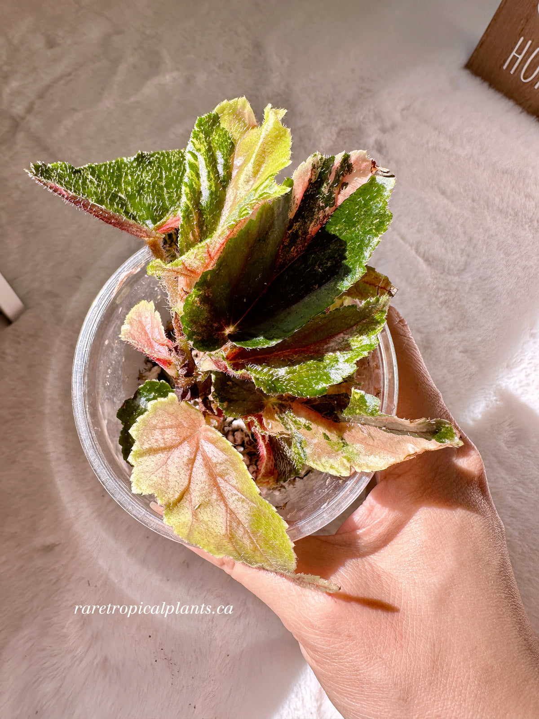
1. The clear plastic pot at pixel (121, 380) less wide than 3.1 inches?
no
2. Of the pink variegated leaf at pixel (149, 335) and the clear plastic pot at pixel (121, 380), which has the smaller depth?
the pink variegated leaf
